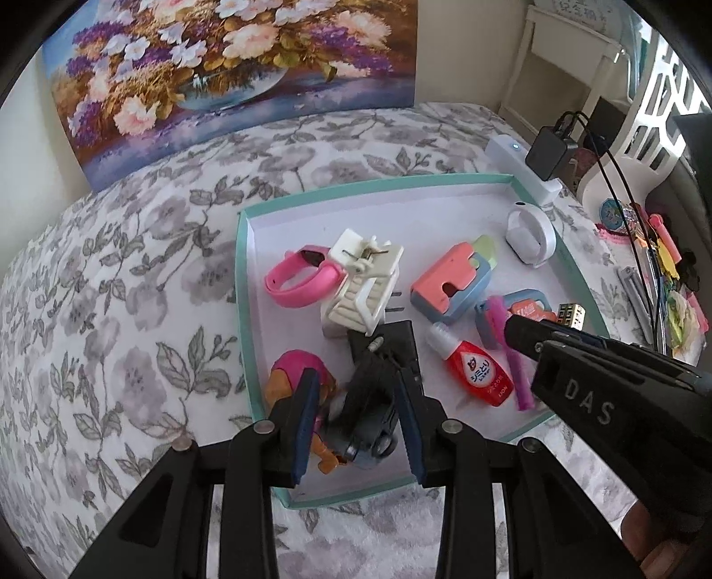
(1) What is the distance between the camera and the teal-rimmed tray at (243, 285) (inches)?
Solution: 7.5
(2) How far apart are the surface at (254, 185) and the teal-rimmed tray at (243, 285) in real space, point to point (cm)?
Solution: 14.5
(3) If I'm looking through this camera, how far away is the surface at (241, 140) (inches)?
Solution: 12.4
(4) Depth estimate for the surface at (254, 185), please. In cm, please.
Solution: 26.9
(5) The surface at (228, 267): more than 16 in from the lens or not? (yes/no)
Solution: No.
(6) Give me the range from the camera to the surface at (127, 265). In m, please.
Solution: 0.227
